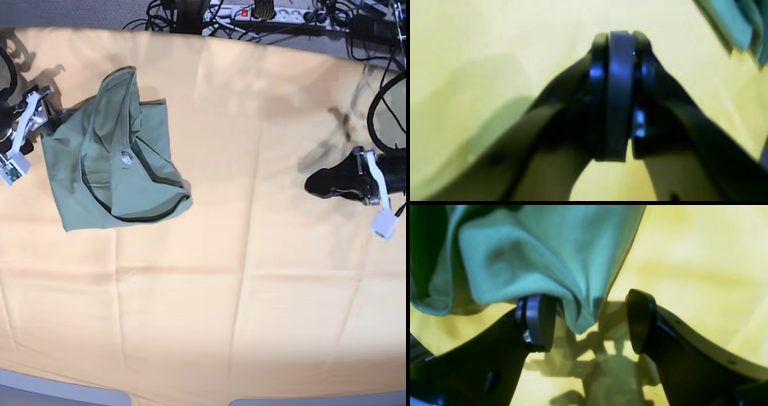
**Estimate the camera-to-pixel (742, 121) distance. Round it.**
12 inches

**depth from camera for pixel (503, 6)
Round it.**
7 inches

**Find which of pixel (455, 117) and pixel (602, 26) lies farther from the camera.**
Pixel (602, 26)

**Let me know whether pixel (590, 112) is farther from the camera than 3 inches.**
Yes

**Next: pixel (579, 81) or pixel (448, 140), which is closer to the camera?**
Pixel (579, 81)

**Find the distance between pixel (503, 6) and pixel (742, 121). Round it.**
10 inches

